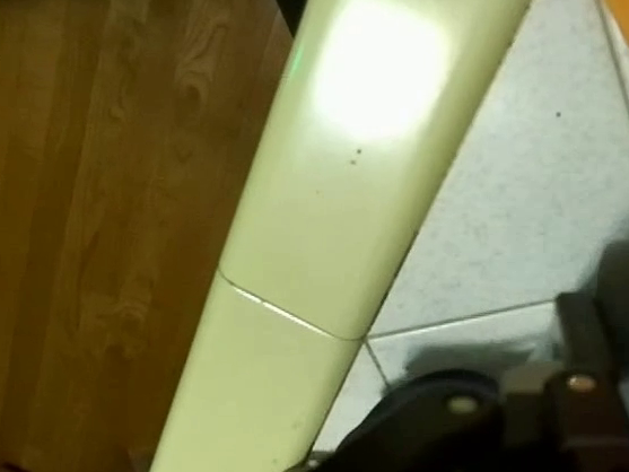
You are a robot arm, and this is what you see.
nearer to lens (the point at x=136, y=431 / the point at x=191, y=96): the point at x=191, y=96
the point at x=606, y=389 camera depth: 0.12 meters
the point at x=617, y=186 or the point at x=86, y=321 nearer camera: the point at x=617, y=186
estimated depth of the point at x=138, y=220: 1.53 meters
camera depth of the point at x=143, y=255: 1.57 meters
